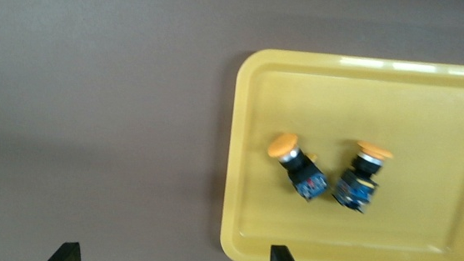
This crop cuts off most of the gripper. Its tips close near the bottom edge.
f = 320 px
What is the projected distance from the fingertips to the yellow tray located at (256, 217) along the approach direction?
[a] 87 mm
[b] 251 mm
[c] 148 mm
[d] 427 mm
-> [b]
Say whether the arm needs to shift left or right to align with the yellow tray.
[a] left
[b] right
-> [b]
